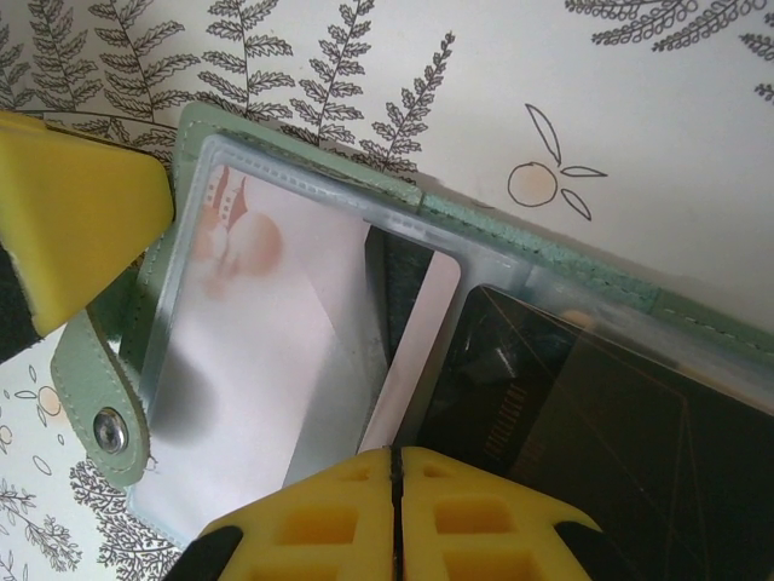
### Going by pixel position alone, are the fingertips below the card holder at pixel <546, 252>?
yes

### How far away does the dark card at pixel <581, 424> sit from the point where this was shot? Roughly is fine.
3 inches

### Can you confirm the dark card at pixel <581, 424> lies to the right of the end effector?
yes

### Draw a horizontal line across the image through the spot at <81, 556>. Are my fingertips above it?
yes

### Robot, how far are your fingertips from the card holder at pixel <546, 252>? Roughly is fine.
2 inches

